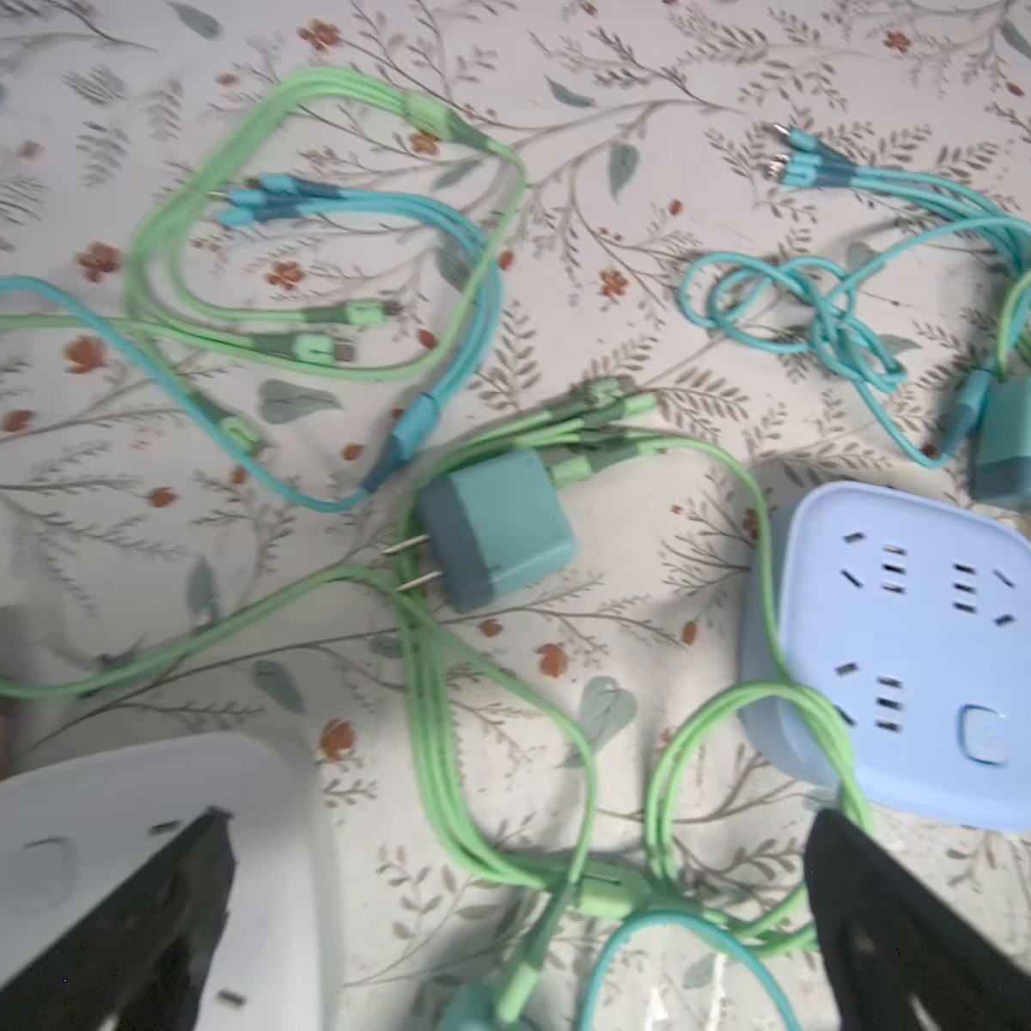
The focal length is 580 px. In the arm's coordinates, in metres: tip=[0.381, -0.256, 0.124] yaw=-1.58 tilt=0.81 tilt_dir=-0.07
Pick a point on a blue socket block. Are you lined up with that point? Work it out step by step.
Blue socket block: pixel (495, 521)
Spot straight below the gripper: (489, 793)
Error right in the image: about 0.000 m
Error up in the image: about 0.080 m
Image right, in the arm's axes = (cos(yaw), sin(yaw)) = (cos(-1.58), sin(-1.58)) = (-0.009, -1.000)
Image up, in the arm's axes = (-sin(yaw), cos(yaw)) = (1.000, -0.009)
Move = error right * image right + error up * image up = 0.000 * (-0.009, -1.000) + 0.080 * (1.000, -0.009) = (0.080, -0.001) m
Target = tip + move = (0.381, -0.256) + (0.080, -0.001) = (0.461, -0.257) m
Distance to move = sqrt(0.080^2 + (-0.001)^2) = 0.080 m
Lined up (within 0.02 m)? 0.080 >= 0.02, so no
